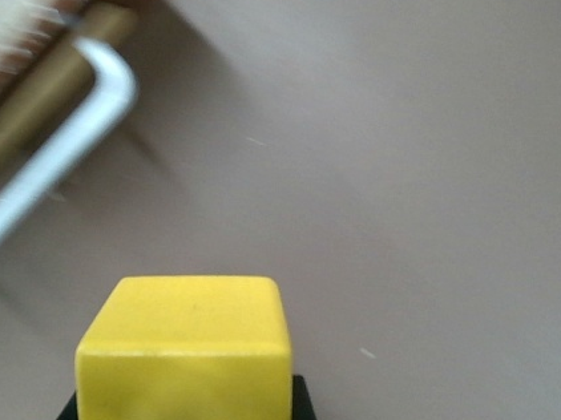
I'd like to know which is nearer the camera: the handle at (23, 194) or the yellow block at (182, 400). -> the yellow block
Given point (313, 235) and point (15, 110), return the one closer to the camera. -> point (15, 110)
Need the farther of point (431, 209) and point (196, 383) from the camera. -> point (431, 209)
